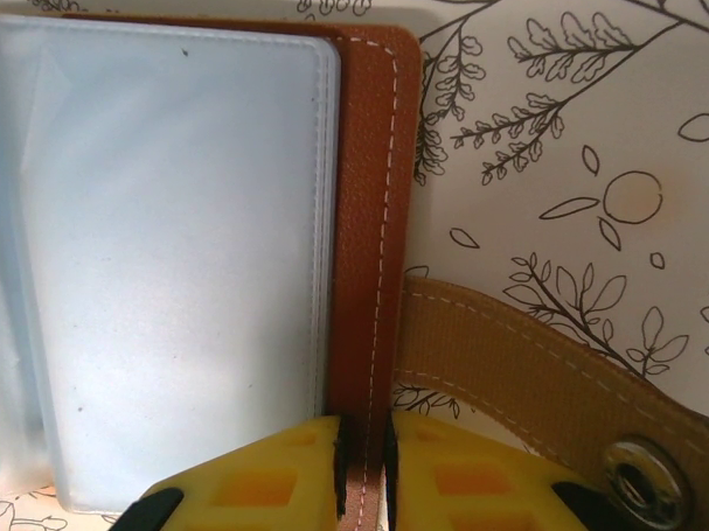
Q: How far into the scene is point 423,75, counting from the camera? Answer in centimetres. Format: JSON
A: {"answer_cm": 7.4}
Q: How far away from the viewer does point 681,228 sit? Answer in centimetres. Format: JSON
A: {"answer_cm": 7.4}
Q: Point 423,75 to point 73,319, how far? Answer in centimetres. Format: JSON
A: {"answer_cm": 7.7}
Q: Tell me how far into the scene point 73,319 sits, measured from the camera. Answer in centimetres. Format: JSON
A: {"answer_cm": 8.5}
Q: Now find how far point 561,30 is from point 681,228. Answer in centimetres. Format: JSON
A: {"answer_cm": 3.7}
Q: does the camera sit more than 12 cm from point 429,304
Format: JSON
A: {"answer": false}
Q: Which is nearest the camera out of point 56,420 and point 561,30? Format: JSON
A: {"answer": "point 561,30"}
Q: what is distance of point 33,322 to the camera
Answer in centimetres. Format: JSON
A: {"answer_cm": 8.8}
